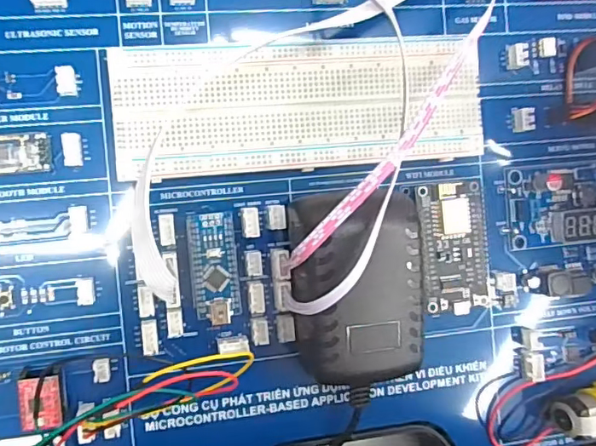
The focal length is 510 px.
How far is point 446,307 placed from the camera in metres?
0.239

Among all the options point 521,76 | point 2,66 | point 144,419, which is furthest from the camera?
point 521,76

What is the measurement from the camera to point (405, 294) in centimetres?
21.1

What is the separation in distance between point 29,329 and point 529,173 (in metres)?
0.242

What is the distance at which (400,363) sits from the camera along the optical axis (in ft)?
0.701

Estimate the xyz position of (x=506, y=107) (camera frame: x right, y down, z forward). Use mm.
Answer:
(99, -56, 260)

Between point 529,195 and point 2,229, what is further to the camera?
point 529,195

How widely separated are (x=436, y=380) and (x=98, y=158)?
7.39 inches

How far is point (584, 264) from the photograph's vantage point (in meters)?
0.272

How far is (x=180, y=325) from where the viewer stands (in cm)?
22.0

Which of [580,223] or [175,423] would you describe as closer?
[175,423]

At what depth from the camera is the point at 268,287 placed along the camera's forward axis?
0.761ft

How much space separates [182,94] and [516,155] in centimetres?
16.3

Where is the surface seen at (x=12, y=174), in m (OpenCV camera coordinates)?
(-0.118, -0.020, 0.198)

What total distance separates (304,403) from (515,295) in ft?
0.376

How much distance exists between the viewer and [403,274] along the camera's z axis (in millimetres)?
210

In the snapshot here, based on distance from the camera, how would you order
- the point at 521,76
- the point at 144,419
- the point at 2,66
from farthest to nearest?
the point at 521,76
the point at 144,419
the point at 2,66

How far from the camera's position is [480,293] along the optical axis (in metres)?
0.245

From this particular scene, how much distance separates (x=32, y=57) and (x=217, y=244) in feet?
0.362

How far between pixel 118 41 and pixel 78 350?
0.133m

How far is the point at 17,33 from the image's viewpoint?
0.197m

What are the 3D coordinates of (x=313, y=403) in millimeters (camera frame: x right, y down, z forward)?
(6, 84, 241)
